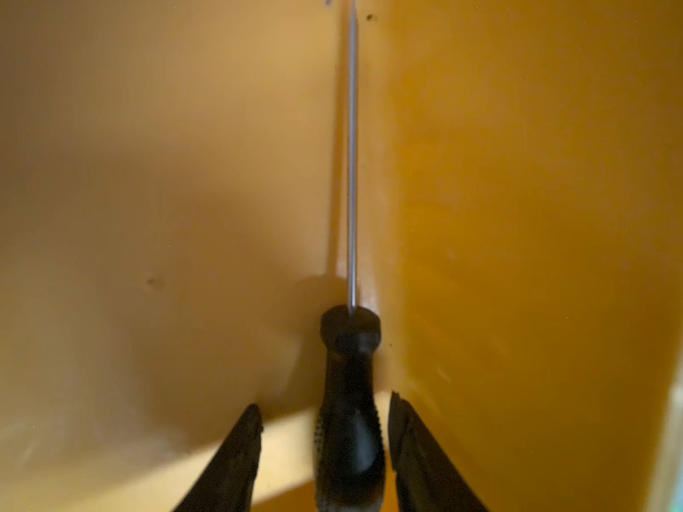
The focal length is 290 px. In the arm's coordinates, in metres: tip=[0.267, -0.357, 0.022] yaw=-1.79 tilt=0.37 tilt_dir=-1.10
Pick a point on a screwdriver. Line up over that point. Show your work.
Screwdriver: pixel (348, 446)
Where the gripper would land: (325, 413)
Error right in the picture ≈ 0.003 m
Error up in the picture ≈ 0.000 m
Picture right, in the arm's axes = (cos(yaw), sin(yaw)) = (cos(-1.79), sin(-1.79)) = (-0.217, -0.976)
Picture up, in the arm's axes = (-sin(yaw), cos(yaw)) = (0.976, -0.217)
Move = error right * picture right + error up * picture up = 0.003 * (-0.217, -0.976) + 0.000 * (0.976, -0.217) = (-0.001, -0.003) m
Goal = tip + move = (0.267, -0.357) + (-0.001, -0.003) = (0.266, -0.360) m
Distance to move = sqrt((-0.001)^2 + (-0.003)^2) = 0.003 m
Already lined up (within 0.02 m)? 0.003 < 0.02, so yes
